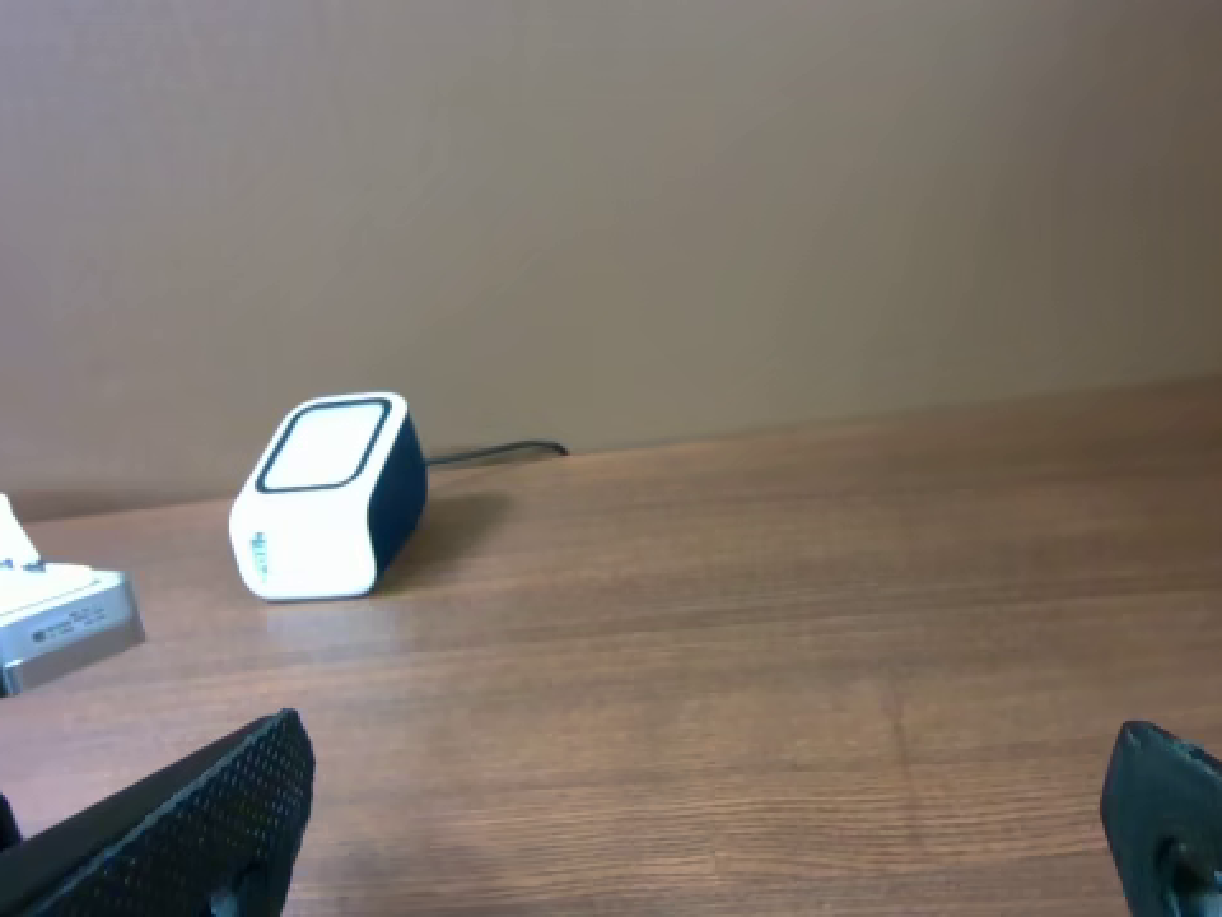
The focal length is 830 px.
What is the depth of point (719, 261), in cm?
58.5
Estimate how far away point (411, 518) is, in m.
0.55
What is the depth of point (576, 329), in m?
0.61
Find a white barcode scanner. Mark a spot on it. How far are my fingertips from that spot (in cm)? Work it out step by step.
Where the fingertips would meet: pixel (706, 758), depth ≈ 9.5 cm
White barcode scanner: pixel (334, 495), depth ≈ 48.2 cm
Ahead = object depth − fingertip depth = 48.2 − 9.5 = 38.7 cm
Right of the fingertips ≈ -21.8 cm
Down from the fingertips ≈ -1.1 cm
Total distance = √(ahead² + right² + down²) = √(38.7² + (-21.8)² + (-1.1)²) = 44.4 cm
